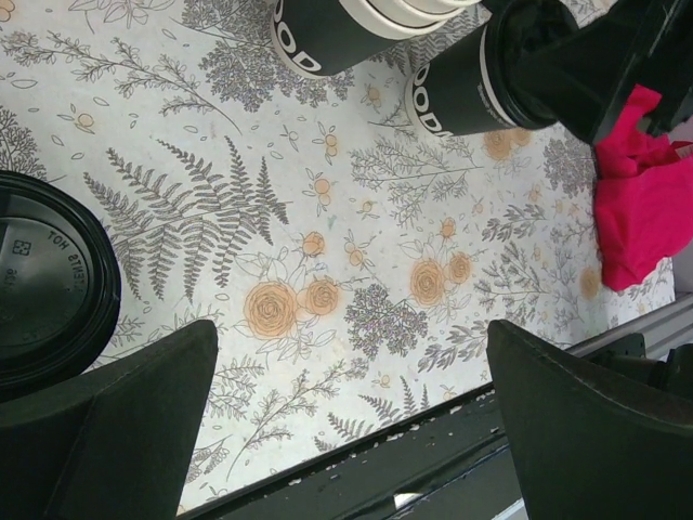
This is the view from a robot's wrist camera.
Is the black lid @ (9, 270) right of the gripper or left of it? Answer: Left, no doubt.
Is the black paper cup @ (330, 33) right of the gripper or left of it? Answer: Left, no doubt.
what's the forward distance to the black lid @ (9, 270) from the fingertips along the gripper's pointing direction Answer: Estimated 4.7 centimeters.
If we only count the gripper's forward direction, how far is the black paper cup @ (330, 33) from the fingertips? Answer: About 20.2 centimeters.
